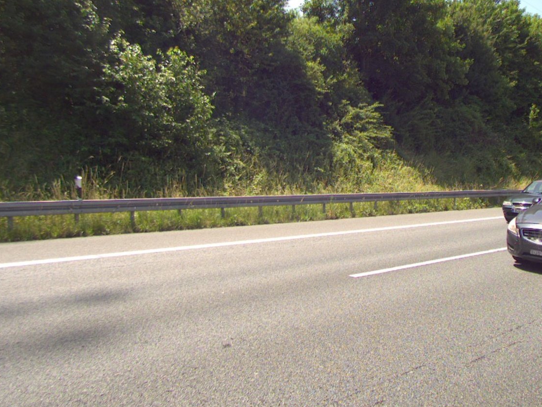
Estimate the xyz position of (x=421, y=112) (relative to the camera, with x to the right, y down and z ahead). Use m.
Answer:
(10.03, -5.81, 31.21)

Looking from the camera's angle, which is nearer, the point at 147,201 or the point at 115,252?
the point at 115,252

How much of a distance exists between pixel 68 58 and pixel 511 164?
27283 millimetres

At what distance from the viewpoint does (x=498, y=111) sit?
1426 inches

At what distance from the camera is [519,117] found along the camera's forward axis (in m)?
39.4

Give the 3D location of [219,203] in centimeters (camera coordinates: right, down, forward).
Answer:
(-147, 1, 1411)

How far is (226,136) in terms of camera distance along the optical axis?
19.5 metres

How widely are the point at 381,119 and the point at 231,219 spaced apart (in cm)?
1533

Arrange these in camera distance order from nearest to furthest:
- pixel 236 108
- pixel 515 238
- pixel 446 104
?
pixel 515 238 → pixel 236 108 → pixel 446 104

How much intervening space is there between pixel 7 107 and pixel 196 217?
28.7 ft

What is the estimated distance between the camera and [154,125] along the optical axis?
1945 centimetres

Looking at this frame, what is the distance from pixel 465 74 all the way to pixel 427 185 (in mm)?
13913

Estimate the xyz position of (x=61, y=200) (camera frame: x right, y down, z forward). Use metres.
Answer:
(-4.95, -0.09, 11.91)

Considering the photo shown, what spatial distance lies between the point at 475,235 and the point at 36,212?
10.3 metres

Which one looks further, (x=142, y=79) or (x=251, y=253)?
(x=142, y=79)

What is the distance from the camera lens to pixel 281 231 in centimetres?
1247

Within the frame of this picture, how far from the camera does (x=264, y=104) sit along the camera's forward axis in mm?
23375

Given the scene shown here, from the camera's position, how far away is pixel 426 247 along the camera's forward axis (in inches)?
382

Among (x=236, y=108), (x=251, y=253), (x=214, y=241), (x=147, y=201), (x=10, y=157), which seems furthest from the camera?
(x=236, y=108)

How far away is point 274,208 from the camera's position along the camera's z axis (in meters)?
15.8

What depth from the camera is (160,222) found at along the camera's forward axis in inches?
500

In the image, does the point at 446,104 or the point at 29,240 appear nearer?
the point at 29,240

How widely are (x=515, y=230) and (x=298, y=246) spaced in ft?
13.5
